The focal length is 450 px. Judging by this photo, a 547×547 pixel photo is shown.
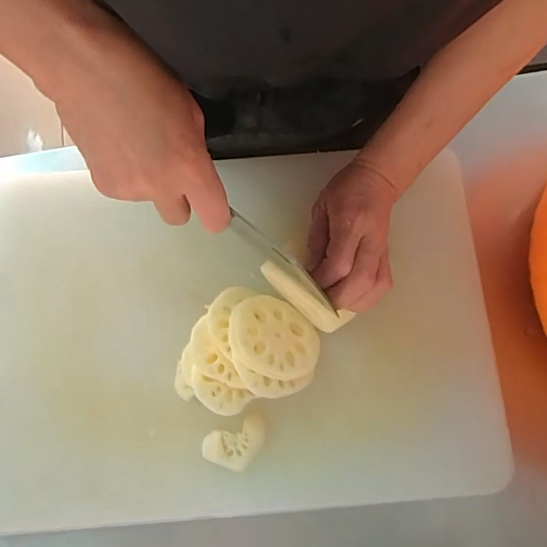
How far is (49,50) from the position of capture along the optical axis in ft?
0.725

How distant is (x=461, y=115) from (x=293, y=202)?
0.166 meters

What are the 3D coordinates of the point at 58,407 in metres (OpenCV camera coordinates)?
(-0.189, 0.118, 0.395)

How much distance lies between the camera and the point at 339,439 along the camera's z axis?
393mm

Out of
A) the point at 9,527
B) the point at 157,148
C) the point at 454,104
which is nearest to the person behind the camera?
the point at 157,148

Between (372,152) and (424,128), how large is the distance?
1.63 inches

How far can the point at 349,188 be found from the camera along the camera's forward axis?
13.61 inches

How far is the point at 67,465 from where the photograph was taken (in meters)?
0.379

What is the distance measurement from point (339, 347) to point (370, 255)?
4.88 inches

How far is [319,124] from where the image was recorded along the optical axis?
394 mm

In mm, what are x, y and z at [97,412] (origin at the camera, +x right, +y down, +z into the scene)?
(-154, 122, 394)

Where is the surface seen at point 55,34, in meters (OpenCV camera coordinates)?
(-0.105, -0.115, 0.217)

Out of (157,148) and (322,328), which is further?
(322,328)

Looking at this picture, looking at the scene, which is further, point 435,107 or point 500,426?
point 500,426

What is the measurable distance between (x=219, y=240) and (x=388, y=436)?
0.759 feet

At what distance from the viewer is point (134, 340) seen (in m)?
0.409

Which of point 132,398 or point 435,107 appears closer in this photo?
point 435,107

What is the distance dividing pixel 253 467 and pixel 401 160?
0.279 m

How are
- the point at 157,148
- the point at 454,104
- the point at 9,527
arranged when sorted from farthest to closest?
the point at 9,527 → the point at 454,104 → the point at 157,148

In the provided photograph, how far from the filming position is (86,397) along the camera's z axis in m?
0.396

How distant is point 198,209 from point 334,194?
0.127 metres

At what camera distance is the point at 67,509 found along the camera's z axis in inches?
14.49

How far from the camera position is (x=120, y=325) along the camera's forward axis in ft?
1.352
